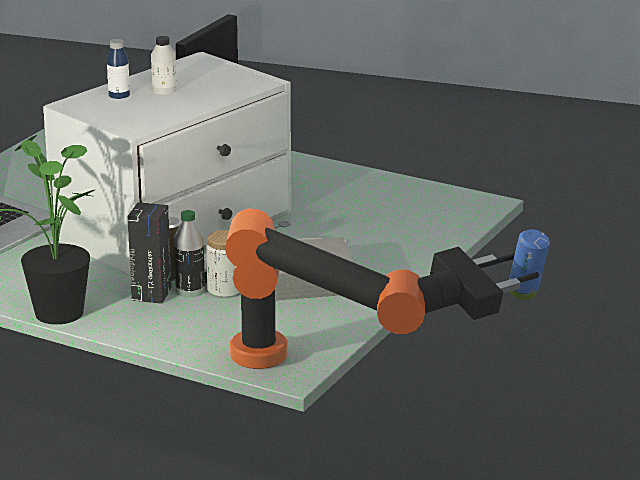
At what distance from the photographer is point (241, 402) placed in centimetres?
543.5

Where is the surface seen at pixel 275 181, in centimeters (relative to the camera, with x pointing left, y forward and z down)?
(10.3, 450.4, -13.5)

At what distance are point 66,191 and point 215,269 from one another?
43.3 cm

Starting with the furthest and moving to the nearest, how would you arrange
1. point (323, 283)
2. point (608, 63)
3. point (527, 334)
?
point (608, 63), point (527, 334), point (323, 283)

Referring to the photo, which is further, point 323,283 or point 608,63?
point 608,63

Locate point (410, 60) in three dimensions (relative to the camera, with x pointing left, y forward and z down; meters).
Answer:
(-0.356, 7.676, -0.706)

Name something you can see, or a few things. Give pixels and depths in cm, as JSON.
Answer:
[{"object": "jar", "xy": [529, 262], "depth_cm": 379.0}]

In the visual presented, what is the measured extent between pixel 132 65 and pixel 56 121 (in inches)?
140.92

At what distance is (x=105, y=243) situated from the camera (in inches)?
170.25

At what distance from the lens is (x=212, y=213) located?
437.9 centimetres

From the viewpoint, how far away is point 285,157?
450.5cm

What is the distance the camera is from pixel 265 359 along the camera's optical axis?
3.902m

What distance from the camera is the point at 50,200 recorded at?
402.3cm

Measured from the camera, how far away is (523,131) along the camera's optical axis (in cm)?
721.7

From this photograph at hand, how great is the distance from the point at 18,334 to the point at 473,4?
100.39 inches

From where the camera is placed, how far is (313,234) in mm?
4481

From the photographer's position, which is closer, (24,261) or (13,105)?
(24,261)

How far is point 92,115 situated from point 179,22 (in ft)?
12.142
